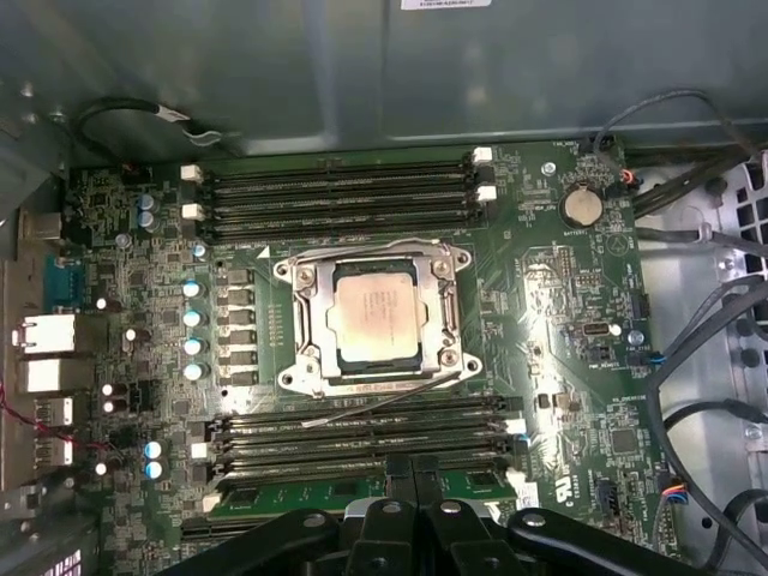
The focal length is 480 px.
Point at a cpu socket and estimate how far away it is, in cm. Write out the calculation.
Position in the image: (377, 329)
Edge pixels: (294, 325), (457, 310)
Size in pixels = sqrt((457 - 294)^2 + (325 - 310)^2) = 164 px
Physical size ≈ 8.2 cm
Distance from the camera = focal length * physical size / size in pixels = 480 * 8.2 / 164 = 24.0 cm
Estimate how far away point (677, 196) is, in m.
0.27
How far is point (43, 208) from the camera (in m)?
0.23
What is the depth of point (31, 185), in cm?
19.7
